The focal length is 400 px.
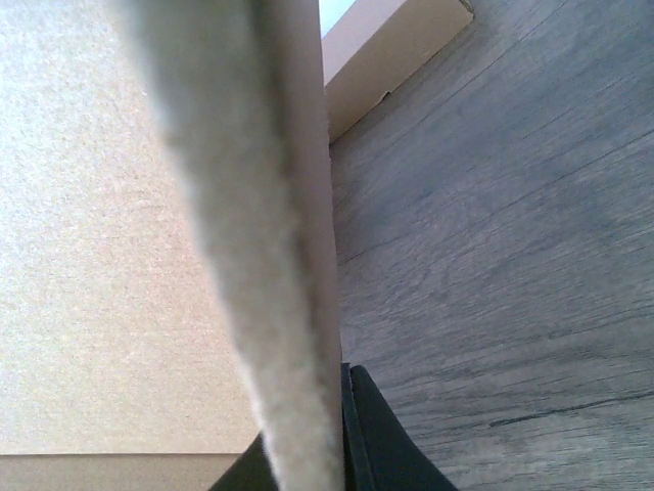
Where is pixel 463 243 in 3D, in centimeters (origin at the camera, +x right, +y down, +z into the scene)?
(8.6, -0.1, 24.7)

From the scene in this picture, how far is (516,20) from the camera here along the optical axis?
28.2 centimetres

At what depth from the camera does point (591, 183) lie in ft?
0.65

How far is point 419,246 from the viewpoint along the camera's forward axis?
0.904 ft

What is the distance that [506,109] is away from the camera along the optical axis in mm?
260

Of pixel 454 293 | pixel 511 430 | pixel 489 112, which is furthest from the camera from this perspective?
pixel 489 112

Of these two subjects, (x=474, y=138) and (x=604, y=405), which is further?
(x=474, y=138)

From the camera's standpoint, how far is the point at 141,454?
15.0cm

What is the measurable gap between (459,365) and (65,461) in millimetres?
187

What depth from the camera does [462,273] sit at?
0.24 meters

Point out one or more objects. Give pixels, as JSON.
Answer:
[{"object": "box", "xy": [102, 256]}]

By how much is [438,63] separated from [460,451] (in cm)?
29.4

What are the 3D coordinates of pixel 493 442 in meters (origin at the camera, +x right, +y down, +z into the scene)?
(0.080, 0.094, 0.189)

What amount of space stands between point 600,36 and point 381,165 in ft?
0.56

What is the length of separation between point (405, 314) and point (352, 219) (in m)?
0.12

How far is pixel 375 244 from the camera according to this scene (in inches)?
12.32

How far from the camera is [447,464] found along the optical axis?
0.20m

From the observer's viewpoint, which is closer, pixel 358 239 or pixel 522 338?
pixel 522 338
